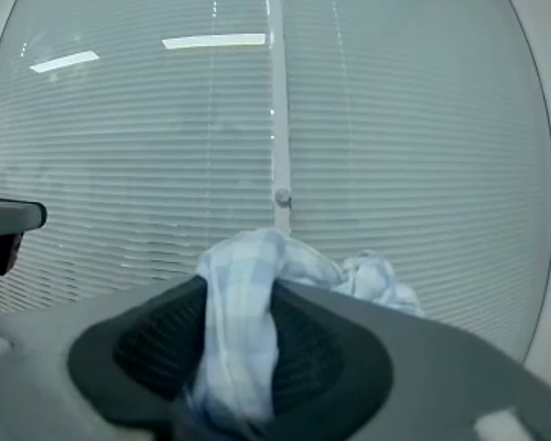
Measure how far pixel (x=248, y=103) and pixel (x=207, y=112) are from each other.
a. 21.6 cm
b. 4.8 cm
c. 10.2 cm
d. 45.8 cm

c. 10.2 cm

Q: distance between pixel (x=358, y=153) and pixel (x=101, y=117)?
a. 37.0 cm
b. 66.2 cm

b. 66.2 cm

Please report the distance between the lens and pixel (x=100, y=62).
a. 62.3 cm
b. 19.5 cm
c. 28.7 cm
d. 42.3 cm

d. 42.3 cm

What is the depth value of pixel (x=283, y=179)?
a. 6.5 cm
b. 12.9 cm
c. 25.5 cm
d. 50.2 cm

d. 50.2 cm

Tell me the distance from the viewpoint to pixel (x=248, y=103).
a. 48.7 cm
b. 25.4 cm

a. 48.7 cm

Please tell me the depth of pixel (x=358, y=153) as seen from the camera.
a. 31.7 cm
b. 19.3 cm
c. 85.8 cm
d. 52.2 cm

d. 52.2 cm

